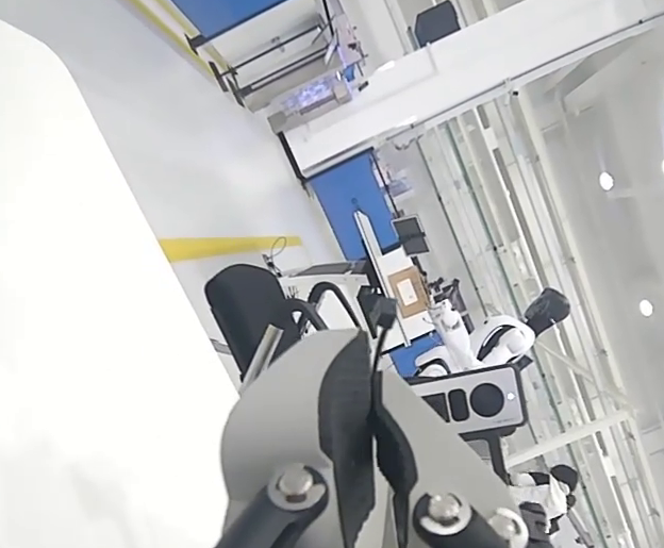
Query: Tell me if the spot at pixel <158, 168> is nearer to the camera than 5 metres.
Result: Yes
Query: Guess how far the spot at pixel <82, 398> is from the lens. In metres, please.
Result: 0.32
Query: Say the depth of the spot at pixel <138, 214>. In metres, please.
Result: 0.53
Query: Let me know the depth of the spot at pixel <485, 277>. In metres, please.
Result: 5.64
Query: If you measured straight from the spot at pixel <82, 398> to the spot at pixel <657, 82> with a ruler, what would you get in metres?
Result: 4.98
